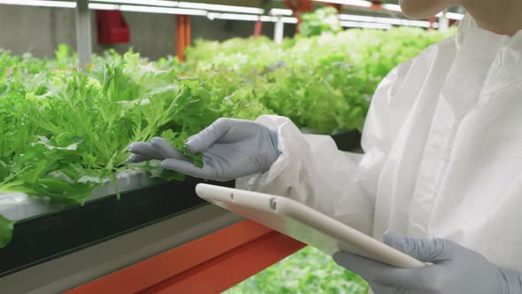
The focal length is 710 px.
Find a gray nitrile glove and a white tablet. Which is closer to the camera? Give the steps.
Gray nitrile glove: pixel (217, 150), depth ≈ 86.7 cm
White tablet: pixel (303, 224), depth ≈ 63.2 cm
Depths: 63.2 < 86.7
Answer: white tablet
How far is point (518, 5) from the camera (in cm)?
84.9
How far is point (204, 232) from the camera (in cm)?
96.4
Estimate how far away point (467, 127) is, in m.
0.854
